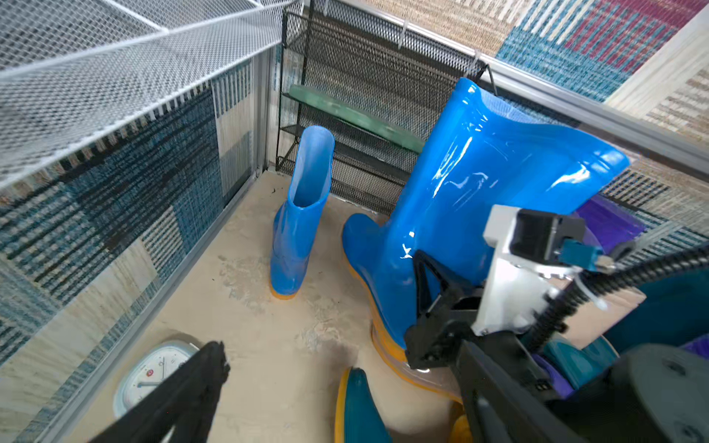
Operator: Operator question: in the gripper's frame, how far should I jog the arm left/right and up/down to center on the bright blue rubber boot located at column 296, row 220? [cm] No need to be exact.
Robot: Left 5 centimetres; down 4 centimetres.
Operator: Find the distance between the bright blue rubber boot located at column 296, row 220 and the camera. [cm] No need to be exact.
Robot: Approximately 28 centimetres.
